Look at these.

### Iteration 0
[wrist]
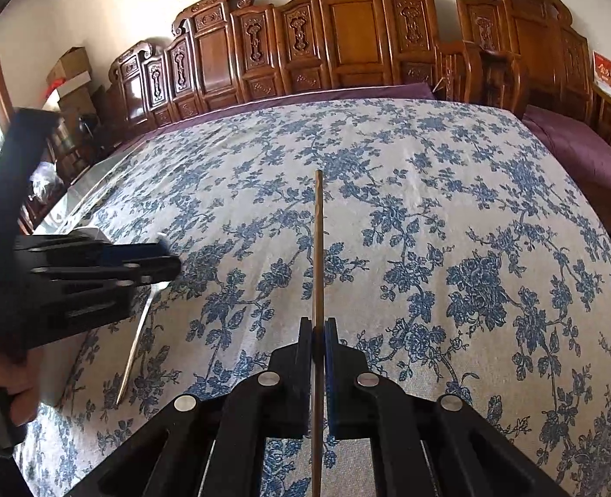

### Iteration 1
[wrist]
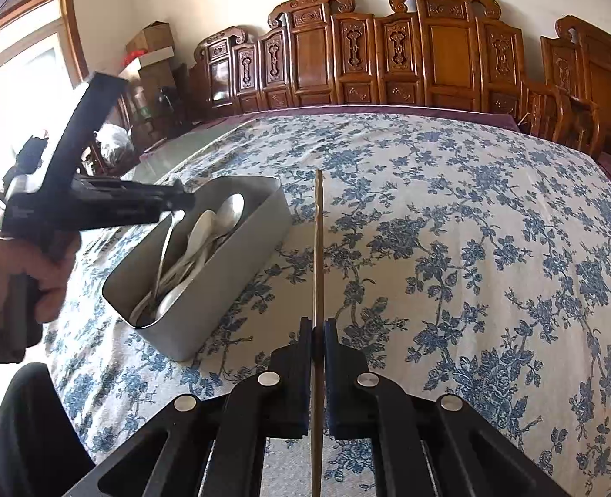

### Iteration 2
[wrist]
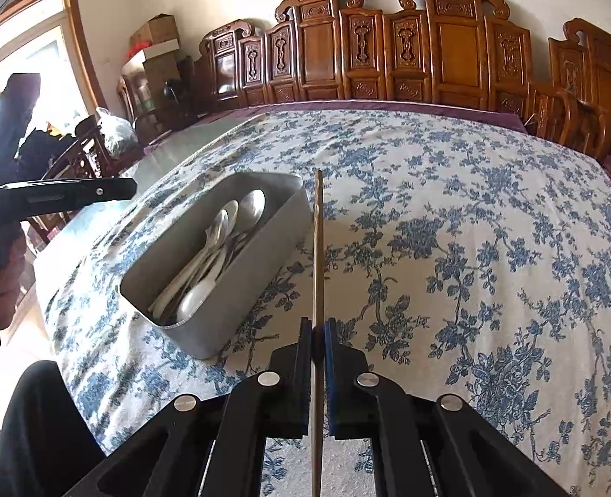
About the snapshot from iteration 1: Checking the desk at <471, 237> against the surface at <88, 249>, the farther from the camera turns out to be the surface at <88, 249>.
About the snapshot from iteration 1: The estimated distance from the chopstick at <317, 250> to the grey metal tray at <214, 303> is 113 mm.
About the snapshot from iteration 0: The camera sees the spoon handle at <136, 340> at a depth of 188 mm.
